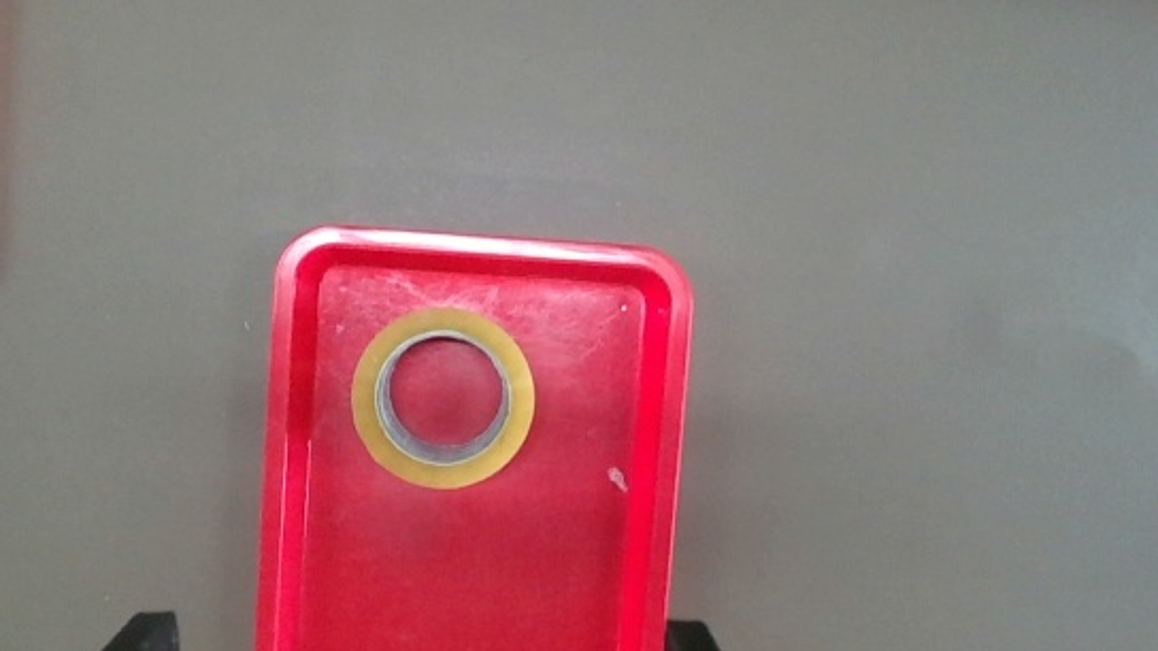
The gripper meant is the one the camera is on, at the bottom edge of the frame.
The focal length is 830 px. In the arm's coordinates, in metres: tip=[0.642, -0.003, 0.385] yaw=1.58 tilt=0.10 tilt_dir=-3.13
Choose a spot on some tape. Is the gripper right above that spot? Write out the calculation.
Tape: at (437, 464)
Spot straight below the gripper: (461, 417)
Gap right in the image ≈ -0.014 m
Gap up in the image ≈ -0.024 m
Image right, in the arm's axes = (cos(yaw), sin(yaw)) = (cos(1.58), sin(1.58)) = (-0.009, 1.000)
Image up, in the arm's axes = (-sin(yaw), cos(yaw)) = (-1.000, -0.009)
Move = gap right × image right + gap up × image up = -0.014 × (-0.009, 1.000) + (-0.024) × (-1.000, -0.009) = (0.024, -0.014) m
Target = tip + move = (0.642, -0.003) + (0.024, -0.014) = (0.666, -0.017) m
Length of the move = √(0.024² + (-0.014)²) = 0.028 m
Lined up (within 0.02 m)? 0.028 ≥ 0.02, so no
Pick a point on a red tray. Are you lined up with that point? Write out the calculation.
Red tray: at (484, 613)
Spot straight below the gripper: (461, 417)
Gap right in the image ≈ 0.014 m
Gap up in the image ≈ -0.135 m
Image right, in the arm's axes = (cos(yaw), sin(yaw)) = (cos(1.58), sin(1.58)) = (-0.009, 1.000)
Image up, in the arm's axes = (-sin(yaw), cos(yaw)) = (-1.000, -0.009)
Move = gap right × image right + gap up × image up = 0.014 × (-0.009, 1.000) + (-0.135) × (-1.000, -0.009) = (0.135, 0.015) m
Target = tip + move = (0.642, -0.003) + (0.135, 0.015) = (0.777, 0.012) m
Length of the move = √(0.135² + 0.015²) = 0.136 m
Lined up (within 0.02 m)? 0.136 ≥ 0.02, so no
